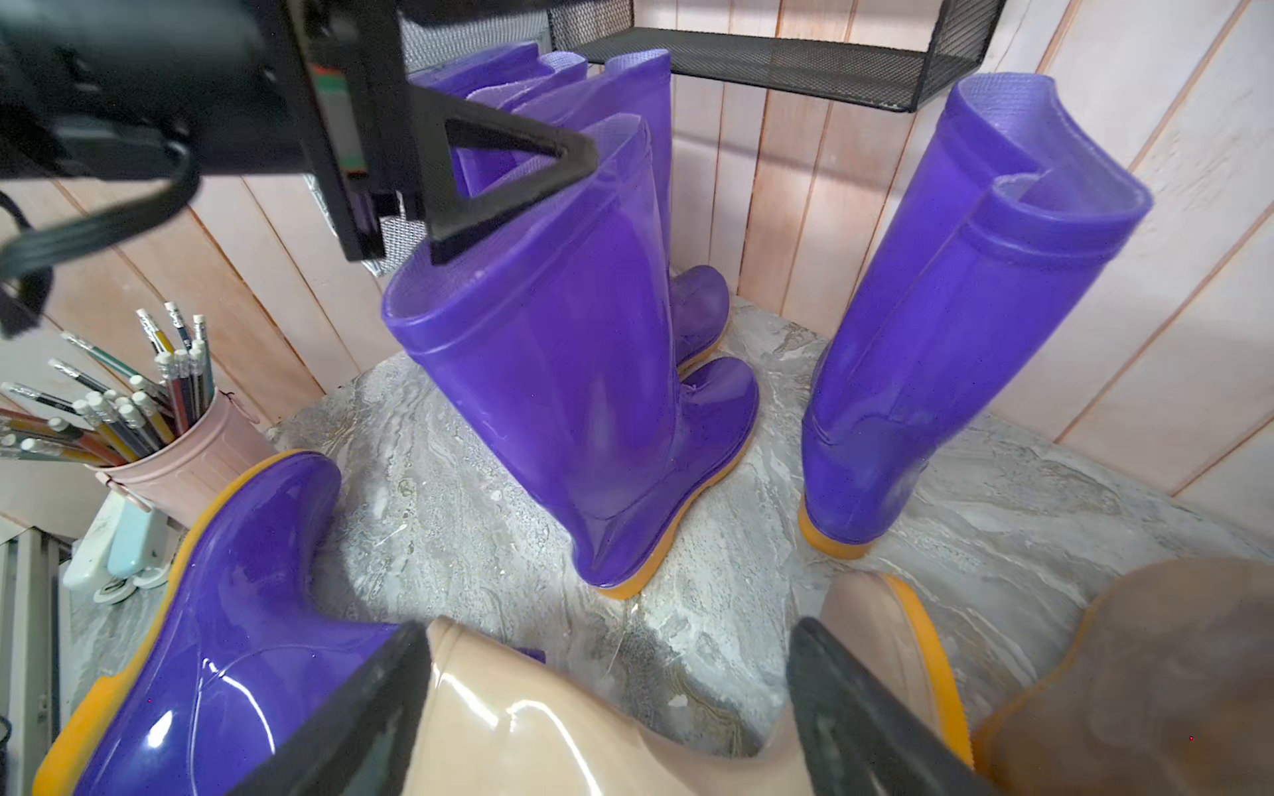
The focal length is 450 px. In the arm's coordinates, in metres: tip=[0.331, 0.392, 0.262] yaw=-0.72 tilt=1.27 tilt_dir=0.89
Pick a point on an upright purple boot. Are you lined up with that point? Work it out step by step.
Upright purple boot: pixel (572, 387)
Going straight down, the gripper lands: below the picture
Offset right in the picture ≈ -0.025 m
Offset up in the picture ≈ 0.120 m
Picture right, in the arm's axes = (cos(yaw), sin(yaw)) = (cos(-0.72), sin(-0.72)) = (0.752, -0.659)
Picture up, in the arm's axes = (-sin(yaw), cos(yaw)) = (0.659, 0.752)
Move = offset right * picture right + offset up * picture up = -0.025 * (0.752, -0.659) + 0.120 * (0.659, 0.752) = (0.060, 0.107) m
Goal = tip + move = (0.331, 0.392) + (0.060, 0.107) = (0.391, 0.499) m
Length of the move = sqrt(0.060^2 + 0.107^2) = 0.123 m
Lined up (within 0.02 m)? 0.123 >= 0.02, so no
